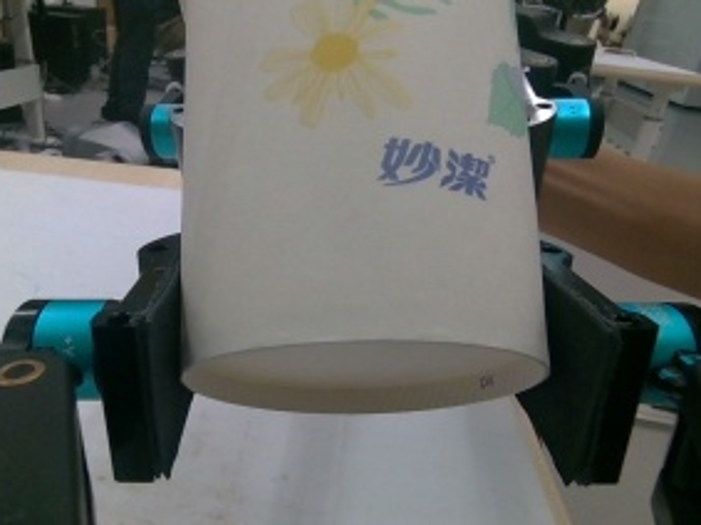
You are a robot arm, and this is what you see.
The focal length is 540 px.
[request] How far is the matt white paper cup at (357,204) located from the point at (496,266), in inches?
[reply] 0.8 in
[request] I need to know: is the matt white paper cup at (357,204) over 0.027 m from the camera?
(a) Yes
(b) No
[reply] a
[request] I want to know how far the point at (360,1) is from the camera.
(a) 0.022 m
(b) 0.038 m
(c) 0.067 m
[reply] c
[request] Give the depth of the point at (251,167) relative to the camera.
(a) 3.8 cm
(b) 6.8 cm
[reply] b
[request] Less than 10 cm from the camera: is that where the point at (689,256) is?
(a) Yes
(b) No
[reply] b
